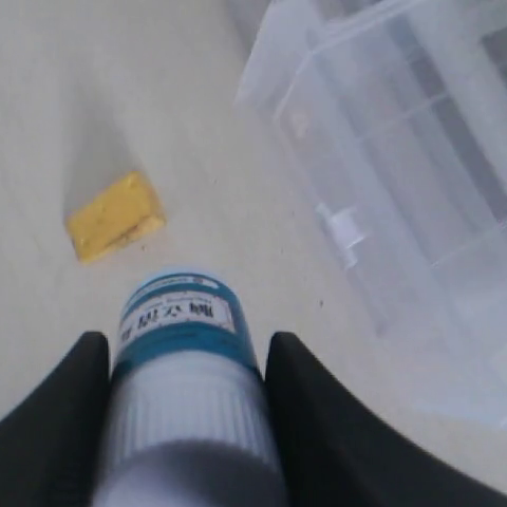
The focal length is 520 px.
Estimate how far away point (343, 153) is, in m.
0.214
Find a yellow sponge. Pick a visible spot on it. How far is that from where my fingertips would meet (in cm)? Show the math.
Where the fingertips would meet: pixel (190, 369), depth ≈ 12.0 cm
Yellow sponge: pixel (127, 211), depth ≈ 36.0 cm
Forward = object depth - fingertip depth = 36.0 - 12.0 = 24.0 cm
Right of the fingertips ≈ -4.5 cm
Down from the fingertips ≈ -4.6 cm
Distance = √(forward² + right² + down²) = √(24.0² + (-4.5)² + (-4.6)²) = 24.8 cm
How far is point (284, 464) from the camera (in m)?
0.095
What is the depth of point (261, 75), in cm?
23.9
